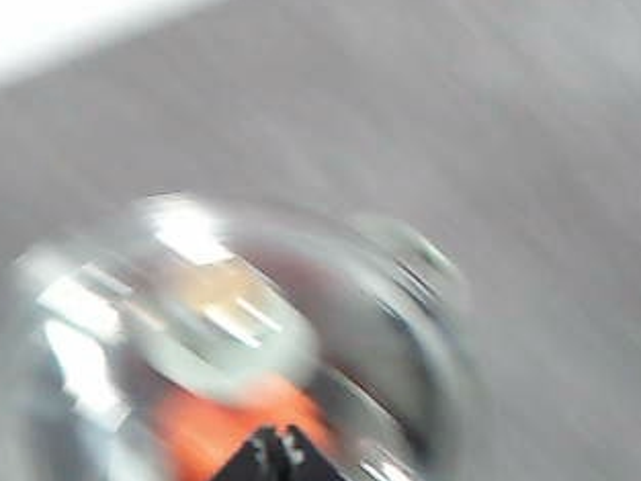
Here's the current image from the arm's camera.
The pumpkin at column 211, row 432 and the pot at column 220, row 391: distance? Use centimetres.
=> 4.4 cm
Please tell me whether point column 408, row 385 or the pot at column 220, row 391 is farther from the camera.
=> Point column 408, row 385 is further.
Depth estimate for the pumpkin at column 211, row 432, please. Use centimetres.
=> 44.0 cm.
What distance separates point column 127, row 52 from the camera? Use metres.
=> I'd estimate 0.900 m.
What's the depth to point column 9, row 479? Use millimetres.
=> About 396 mm.
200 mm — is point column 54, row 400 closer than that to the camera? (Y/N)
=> N.
